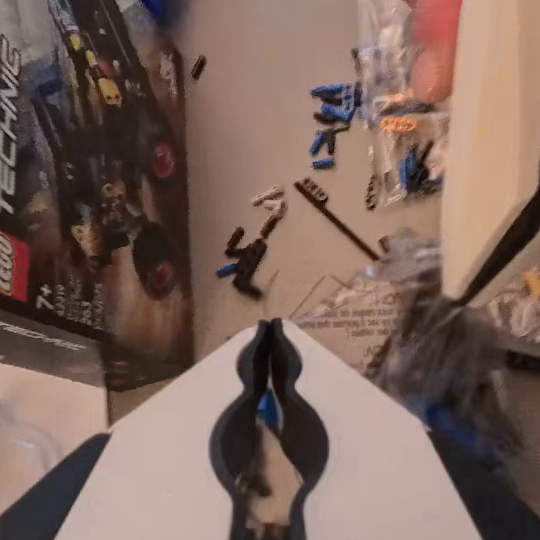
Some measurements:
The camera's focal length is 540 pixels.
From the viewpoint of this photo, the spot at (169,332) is 37 centimeters away.
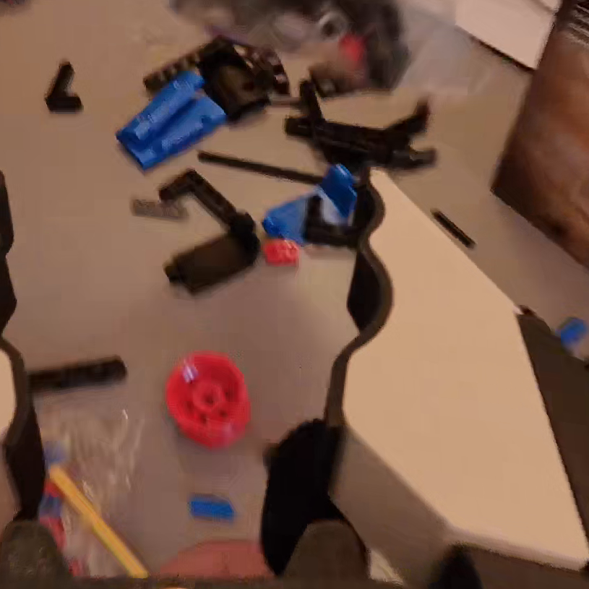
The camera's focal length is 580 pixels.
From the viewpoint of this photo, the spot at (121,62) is 35 centimeters away.
